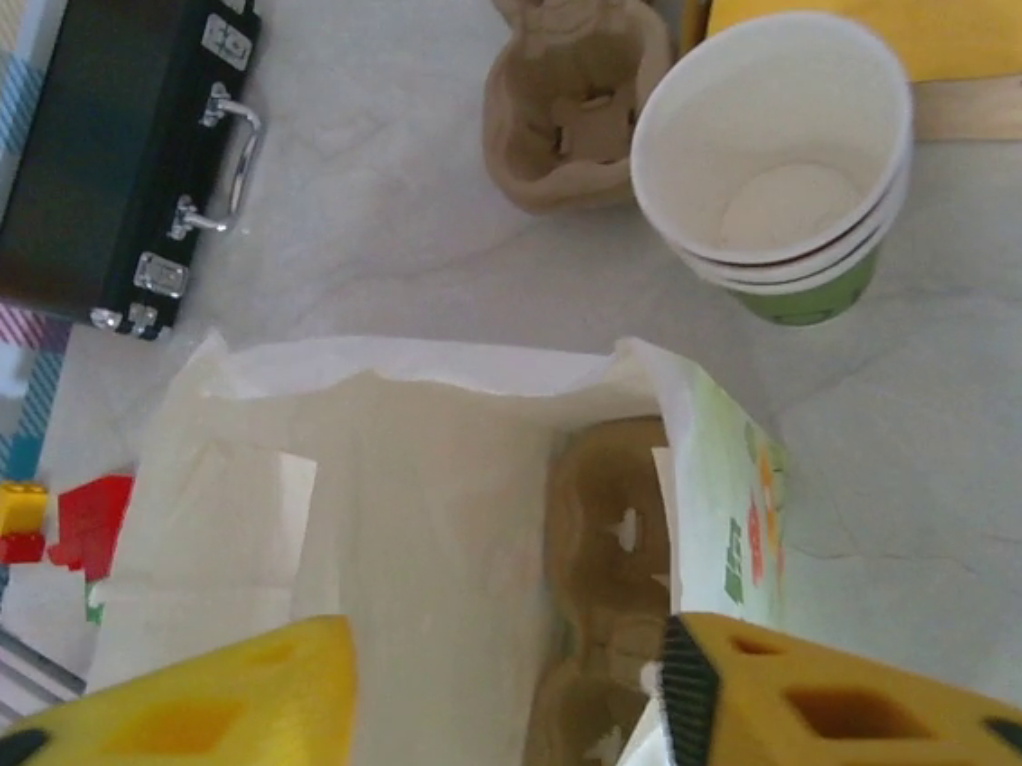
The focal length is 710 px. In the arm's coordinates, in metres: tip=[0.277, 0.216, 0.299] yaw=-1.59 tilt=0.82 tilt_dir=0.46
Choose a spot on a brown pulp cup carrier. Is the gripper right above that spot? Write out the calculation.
Brown pulp cup carrier: at (609, 555)
Where the gripper would land: (773, 585)
Offset right in the image: about -0.071 m
Offset up in the image: about 0.015 m
Image right, in the arm's axes = (cos(yaw), sin(yaw)) = (cos(-1.59), sin(-1.59)) = (-0.019, -1.000)
Image up, in the arm's axes = (-sin(yaw), cos(yaw)) = (1.000, -0.019)
Move = offset right * image right + offset up * image up = -0.071 * (-0.019, -1.000) + 0.015 * (1.000, -0.019) = (0.016, 0.071) m
Goal = tip + move = (0.277, 0.216) + (0.016, 0.071) = (0.293, 0.287) m
Distance to move = sqrt(0.016^2 + 0.071^2) = 0.073 m
Lined up (within 0.02 m)? 0.073 >= 0.02, so no
